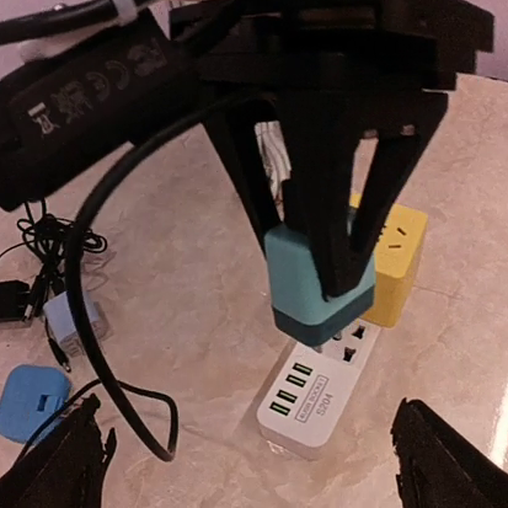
> If the black plug seen at (1, 301) and the yellow cube seen at (397, 250) are sorted by x with reverse=True, which ends up last, the black plug seen at (1, 301) or the yellow cube seen at (397, 250)?
A) the yellow cube
B) the black plug
B
> Sweeping the yellow cube seen at (397, 250) away from the black plug seen at (1, 301) means moving it which way in the image, left or right?
A) right
B) left
A
